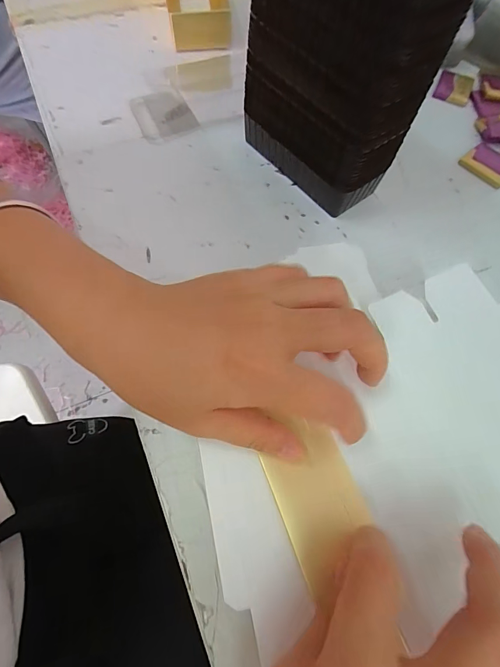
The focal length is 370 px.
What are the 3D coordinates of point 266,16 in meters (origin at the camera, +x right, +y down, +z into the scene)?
(0.010, -0.189, 0.218)

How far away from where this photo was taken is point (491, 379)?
0.184 m

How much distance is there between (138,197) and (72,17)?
248 mm

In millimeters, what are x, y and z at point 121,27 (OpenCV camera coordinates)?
(-128, -306, 365)

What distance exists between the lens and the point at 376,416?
0.189 m

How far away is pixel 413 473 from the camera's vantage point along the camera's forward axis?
18.1 centimetres

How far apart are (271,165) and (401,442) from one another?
22.8cm

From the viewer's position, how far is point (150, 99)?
1.053 feet

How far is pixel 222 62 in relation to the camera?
348 millimetres

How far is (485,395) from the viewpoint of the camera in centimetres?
18.4

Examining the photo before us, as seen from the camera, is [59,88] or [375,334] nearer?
[375,334]

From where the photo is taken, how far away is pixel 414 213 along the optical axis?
0.288 m

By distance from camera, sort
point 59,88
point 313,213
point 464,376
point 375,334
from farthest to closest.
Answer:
1. point 59,88
2. point 313,213
3. point 464,376
4. point 375,334

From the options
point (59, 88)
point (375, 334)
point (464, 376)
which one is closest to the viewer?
point (375, 334)

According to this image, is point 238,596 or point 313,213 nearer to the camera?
point 238,596

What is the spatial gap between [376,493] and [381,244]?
0.178 meters

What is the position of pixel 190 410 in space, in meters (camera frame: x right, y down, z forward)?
(-0.026, 0.033, 0.157)

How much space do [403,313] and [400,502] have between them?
96 millimetres

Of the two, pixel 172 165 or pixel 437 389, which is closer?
pixel 437 389

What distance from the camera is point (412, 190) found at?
0.294 meters

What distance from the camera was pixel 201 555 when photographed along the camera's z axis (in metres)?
0.184

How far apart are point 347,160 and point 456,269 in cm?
9.4

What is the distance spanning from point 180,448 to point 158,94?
0.307m
